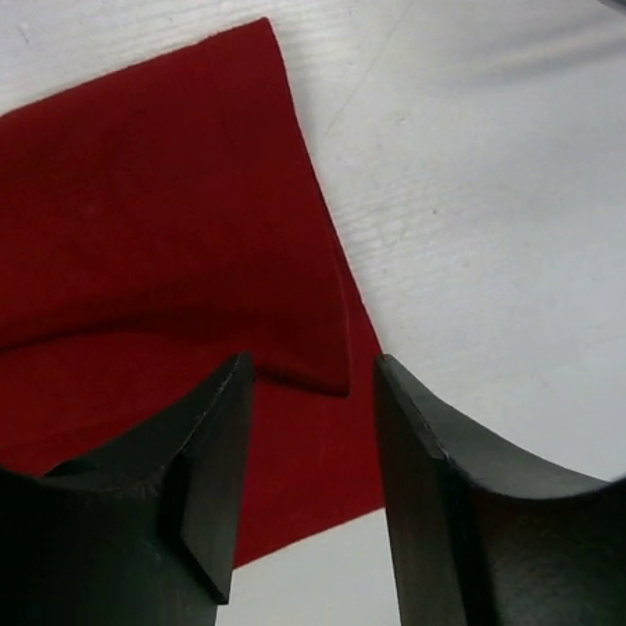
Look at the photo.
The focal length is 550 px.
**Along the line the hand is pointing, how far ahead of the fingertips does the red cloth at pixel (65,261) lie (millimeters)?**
60 mm more.

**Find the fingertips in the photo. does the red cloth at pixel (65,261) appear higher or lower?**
In the photo, the red cloth at pixel (65,261) appears higher than the fingertips.

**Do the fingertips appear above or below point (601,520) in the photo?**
In the photo, the fingertips are above point (601,520).

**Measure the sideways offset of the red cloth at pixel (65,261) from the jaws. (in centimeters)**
Just about 9.3 cm to the left.

